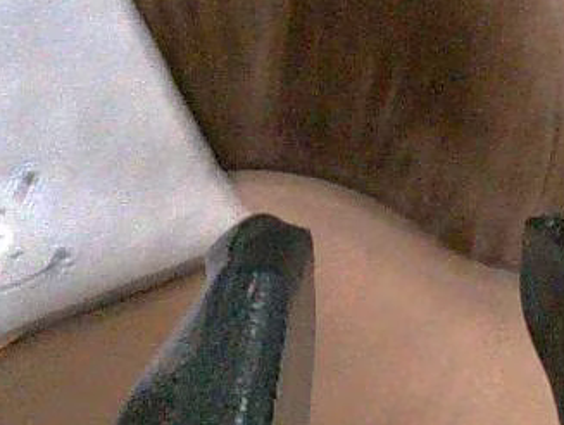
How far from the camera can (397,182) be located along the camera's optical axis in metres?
0.61

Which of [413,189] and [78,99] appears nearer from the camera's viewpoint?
[78,99]

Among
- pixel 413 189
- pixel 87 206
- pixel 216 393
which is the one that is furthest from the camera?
pixel 413 189

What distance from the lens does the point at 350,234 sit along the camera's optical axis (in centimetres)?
59.3

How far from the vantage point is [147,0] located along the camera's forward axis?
0.61 m

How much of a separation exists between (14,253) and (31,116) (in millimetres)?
89

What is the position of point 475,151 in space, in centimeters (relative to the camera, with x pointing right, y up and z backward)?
(15.1, 4.7, -53.3)

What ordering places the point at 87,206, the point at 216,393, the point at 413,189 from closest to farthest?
the point at 216,393
the point at 87,206
the point at 413,189

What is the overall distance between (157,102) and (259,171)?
17.4 cm

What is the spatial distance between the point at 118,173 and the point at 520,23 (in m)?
0.30

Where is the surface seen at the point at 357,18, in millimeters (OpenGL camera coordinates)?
(63, 161, -573)

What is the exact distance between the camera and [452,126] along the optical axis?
0.54m

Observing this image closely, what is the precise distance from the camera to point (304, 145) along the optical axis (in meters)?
0.66

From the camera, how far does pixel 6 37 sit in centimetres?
47.5

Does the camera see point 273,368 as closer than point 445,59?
Yes

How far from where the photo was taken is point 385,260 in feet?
1.86

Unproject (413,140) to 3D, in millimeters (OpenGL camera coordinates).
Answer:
(110, 59, -575)

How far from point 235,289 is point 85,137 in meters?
0.43

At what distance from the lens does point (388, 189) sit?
62.0 cm

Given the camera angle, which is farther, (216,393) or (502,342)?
(502,342)

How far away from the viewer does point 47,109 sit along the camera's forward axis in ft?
1.57

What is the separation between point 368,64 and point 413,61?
4.4 centimetres

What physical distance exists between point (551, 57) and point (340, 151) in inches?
8.65
